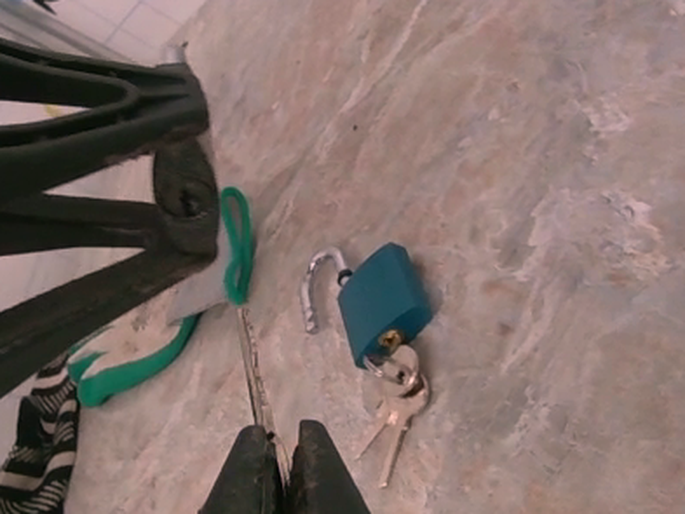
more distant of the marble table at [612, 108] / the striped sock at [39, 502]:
striped sock
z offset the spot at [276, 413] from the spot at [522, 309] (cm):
8
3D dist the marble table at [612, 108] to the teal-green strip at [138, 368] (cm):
32
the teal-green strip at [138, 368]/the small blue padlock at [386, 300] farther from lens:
teal-green strip
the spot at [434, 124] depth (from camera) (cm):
30
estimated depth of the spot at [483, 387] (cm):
23
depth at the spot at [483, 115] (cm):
27
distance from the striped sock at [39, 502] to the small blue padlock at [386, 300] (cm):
34
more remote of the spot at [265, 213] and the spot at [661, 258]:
spot at [265, 213]
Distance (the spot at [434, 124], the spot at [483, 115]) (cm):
3
